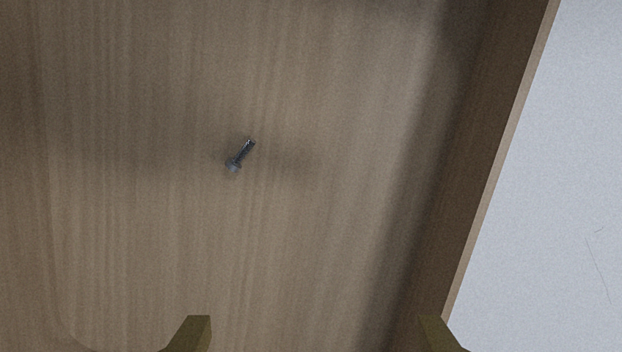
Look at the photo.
Compute the depth of the spot at pixel (199,298) in camera coordinates. (Unit: centimeters)
about 26.1 cm
How far back from the lens is the bin at (303,207), in centimeters?
about 23.6 cm
Has the bolt at (240,155) got more than 9.1 cm of space between it and the camera? Reply YES or NO.
YES
